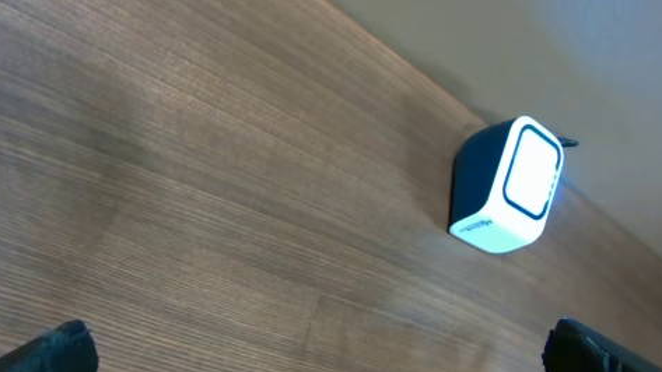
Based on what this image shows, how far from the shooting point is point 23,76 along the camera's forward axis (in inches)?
10.84

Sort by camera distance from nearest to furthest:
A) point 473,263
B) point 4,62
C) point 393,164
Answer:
point 4,62
point 393,164
point 473,263

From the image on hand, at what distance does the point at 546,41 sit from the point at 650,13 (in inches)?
3.40

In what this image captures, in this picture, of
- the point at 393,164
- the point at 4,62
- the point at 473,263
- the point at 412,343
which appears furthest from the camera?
the point at 473,263

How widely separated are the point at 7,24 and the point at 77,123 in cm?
7.4

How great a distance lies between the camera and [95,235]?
276 mm

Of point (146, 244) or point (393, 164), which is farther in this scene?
point (393, 164)

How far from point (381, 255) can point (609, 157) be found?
1.244 ft

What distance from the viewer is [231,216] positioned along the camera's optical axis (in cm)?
33.3

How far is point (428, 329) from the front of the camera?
42.1 cm

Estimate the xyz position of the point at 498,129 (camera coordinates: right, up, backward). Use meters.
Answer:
(0.167, 0.056, -0.455)

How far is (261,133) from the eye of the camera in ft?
1.207

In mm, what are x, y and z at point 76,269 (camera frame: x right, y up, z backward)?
(-151, -49, -266)

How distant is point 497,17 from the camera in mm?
448

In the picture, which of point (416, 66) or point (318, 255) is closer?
point (318, 255)

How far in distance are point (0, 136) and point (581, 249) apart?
0.664 m

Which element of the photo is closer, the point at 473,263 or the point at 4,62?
the point at 4,62

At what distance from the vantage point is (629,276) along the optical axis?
696mm

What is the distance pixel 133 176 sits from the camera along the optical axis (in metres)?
0.299

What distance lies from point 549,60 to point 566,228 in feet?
0.824

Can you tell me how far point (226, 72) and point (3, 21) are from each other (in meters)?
0.149

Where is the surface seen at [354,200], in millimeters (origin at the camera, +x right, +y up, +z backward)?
(21, -13, -409)

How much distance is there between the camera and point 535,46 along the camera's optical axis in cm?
46.9
